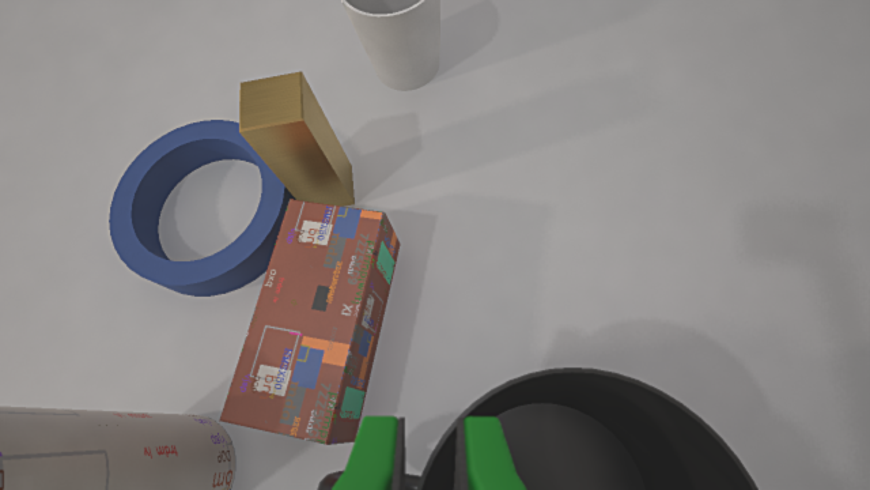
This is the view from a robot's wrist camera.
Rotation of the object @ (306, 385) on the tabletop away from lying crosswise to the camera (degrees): 79°
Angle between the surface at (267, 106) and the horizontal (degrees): 0°
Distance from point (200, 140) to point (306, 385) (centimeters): 16.7 cm
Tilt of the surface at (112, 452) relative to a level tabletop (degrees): 90°
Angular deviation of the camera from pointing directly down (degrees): 21°
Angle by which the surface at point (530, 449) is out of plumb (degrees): 90°
